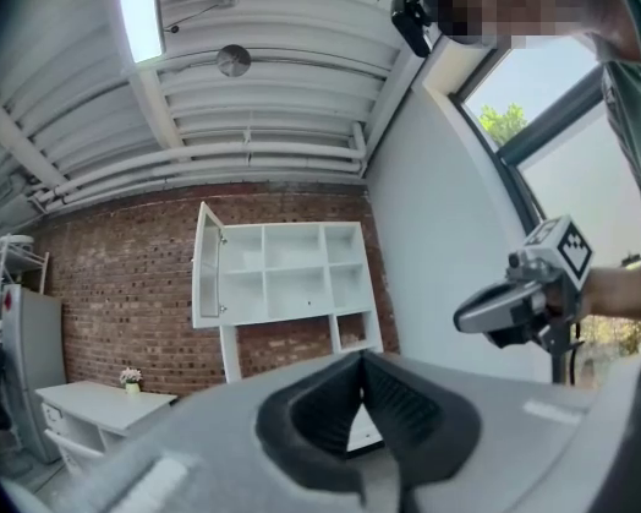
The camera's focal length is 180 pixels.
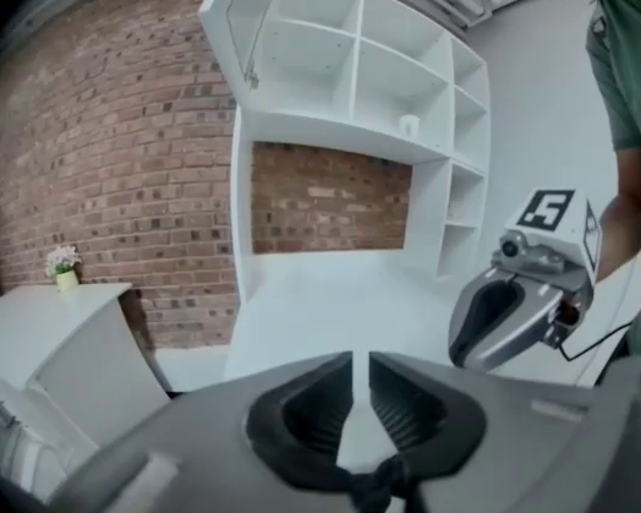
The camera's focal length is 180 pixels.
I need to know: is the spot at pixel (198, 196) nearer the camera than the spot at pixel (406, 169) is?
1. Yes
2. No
1
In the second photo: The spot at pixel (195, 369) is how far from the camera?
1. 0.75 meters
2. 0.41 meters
1
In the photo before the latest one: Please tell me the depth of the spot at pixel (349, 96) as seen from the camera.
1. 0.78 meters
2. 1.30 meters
2
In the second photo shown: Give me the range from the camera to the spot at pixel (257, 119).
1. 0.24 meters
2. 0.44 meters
2
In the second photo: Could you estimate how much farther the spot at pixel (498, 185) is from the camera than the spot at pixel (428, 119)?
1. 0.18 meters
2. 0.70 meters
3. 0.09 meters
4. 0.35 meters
1
